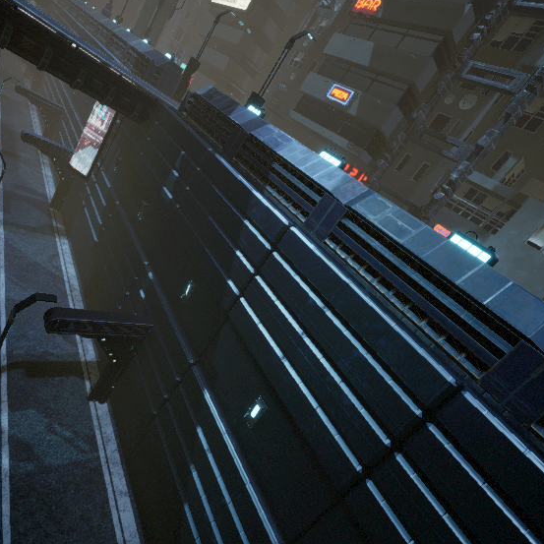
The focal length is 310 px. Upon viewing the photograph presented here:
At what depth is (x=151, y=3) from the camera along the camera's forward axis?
30.9m

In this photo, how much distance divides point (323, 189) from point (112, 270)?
12.8m

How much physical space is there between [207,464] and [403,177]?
1961 cm

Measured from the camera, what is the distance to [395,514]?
6.10 meters

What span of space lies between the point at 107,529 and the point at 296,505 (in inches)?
305

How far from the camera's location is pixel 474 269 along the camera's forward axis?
6.72m

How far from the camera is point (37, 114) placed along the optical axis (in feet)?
136

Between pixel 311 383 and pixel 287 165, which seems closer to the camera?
pixel 311 383

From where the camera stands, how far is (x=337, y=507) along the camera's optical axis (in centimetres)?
700

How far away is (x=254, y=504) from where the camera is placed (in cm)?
827

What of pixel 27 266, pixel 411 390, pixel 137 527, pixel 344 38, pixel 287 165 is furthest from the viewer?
pixel 344 38

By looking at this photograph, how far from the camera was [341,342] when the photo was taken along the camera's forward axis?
24.7 feet

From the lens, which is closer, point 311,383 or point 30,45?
point 311,383

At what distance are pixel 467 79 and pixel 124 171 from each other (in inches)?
802

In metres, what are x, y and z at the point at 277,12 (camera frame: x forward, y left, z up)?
(36.10, -0.77, 29.31)

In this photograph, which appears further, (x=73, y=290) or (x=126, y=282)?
(x=73, y=290)

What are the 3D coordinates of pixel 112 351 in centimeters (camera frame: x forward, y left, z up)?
(1328, 653, -330)

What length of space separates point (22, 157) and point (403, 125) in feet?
106

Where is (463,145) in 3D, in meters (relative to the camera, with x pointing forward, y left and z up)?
(16.66, -10.42, 6.86)

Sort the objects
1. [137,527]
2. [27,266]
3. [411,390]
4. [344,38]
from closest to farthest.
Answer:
[411,390]
[137,527]
[27,266]
[344,38]

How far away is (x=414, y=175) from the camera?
2029 cm

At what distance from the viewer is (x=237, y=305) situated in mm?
10207

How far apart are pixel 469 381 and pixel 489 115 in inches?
778
